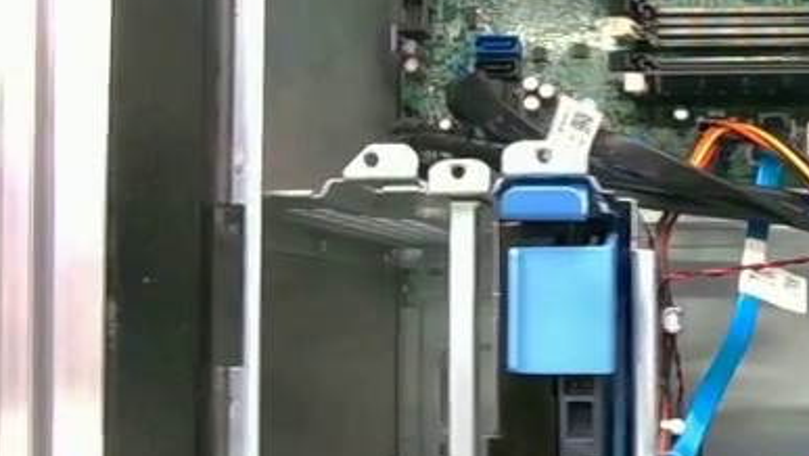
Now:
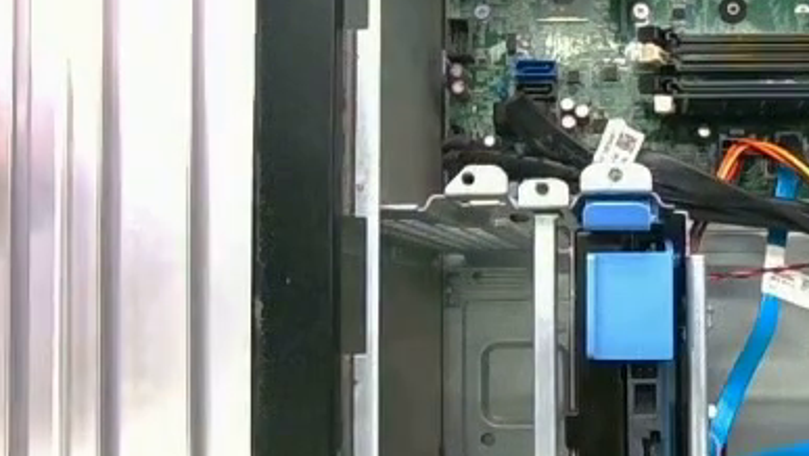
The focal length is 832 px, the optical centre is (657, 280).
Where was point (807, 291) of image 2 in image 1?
[791, 291]
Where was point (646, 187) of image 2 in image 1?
[581, 169]
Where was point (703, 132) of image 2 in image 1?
[680, 114]
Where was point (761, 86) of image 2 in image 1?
[744, 63]
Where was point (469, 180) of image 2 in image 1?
[372, 162]
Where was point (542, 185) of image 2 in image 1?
[458, 167]
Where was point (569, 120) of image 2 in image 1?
[532, 101]
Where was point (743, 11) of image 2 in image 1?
out of view
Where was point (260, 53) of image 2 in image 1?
[116, 9]
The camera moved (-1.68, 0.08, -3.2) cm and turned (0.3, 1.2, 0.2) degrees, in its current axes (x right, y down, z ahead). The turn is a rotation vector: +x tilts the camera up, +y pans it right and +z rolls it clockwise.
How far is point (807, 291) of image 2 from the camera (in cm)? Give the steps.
Match in image 1: (791, 291)
Lens distortion: small
Without the rotation = (791, 291) rotated by (-0.3, -1.2, -0.2) degrees = (773, 295)
Disparity in x = 773 − 807 = -34 px
Pixels from centre = 773 − 657 = 116 px
Depth = (focal length × move right − pixels from centre × move ahead) / disparity = (832 × (-1.68) − 116 × (-3.2)) / (-34) = (-1397.76 − (-371.2)) / (-34) = -1026.56 / (-34) = 30.2 cm
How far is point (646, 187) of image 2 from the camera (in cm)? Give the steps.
Match in image 1: (581, 169)
Lens distortion: small
Without the rotation = (581, 169) rotated by (-0.3, -1.2, -0.2) degrees = (563, 173)
Disparity in x = 563 − 646 = -83 px
Pixels from centre = 563 − 657 = -94 px
Depth = (focal length × move right − pixels from centre × move ahead) / disparity = (832 × (-1.68) − (-94) × (-3.2)) / (-83) = (-1397.76 − 300.8) / (-83) = -1698.56 / (-83) = 20.5 cm
